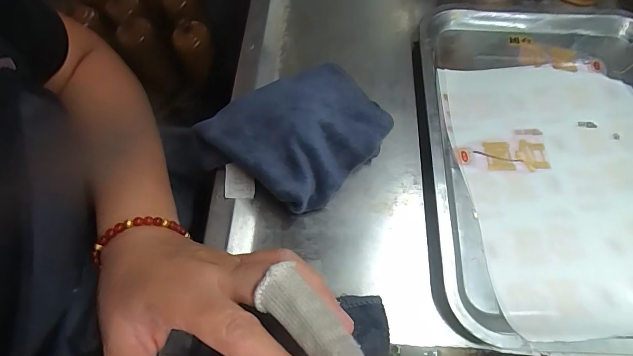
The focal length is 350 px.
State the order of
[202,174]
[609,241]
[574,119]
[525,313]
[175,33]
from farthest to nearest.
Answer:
[175,33] → [202,174] → [574,119] → [609,241] → [525,313]

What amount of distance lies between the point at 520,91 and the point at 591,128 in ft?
0.253

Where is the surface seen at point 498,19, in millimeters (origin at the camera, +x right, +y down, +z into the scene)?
(210, -184, 402)

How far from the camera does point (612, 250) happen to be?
0.308 m

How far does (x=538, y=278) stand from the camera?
0.971ft

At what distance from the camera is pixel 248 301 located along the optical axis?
0.569 feet

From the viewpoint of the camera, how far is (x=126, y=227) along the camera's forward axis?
229mm

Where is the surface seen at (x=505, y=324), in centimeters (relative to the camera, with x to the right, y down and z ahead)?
(14.9, 11.5, 27.4)

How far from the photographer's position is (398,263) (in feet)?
0.993

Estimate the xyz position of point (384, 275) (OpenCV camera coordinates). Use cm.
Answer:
(5.8, 8.4, 29.8)

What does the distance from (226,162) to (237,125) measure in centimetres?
3.6

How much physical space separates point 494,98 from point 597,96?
0.109 m

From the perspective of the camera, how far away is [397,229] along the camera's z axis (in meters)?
0.313

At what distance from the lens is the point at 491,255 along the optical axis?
12.00 inches

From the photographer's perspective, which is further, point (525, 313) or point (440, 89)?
point (440, 89)

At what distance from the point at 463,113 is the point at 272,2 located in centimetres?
25.6

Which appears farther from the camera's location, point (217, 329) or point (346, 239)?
point (346, 239)

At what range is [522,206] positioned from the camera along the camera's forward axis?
0.321 meters

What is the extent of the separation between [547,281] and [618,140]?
0.574ft

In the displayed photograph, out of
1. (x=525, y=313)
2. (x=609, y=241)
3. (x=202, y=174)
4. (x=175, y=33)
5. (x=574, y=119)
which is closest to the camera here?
(x=525, y=313)

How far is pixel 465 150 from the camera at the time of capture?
0.344m

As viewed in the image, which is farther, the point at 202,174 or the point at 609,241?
the point at 202,174

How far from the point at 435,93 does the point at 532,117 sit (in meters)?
0.106
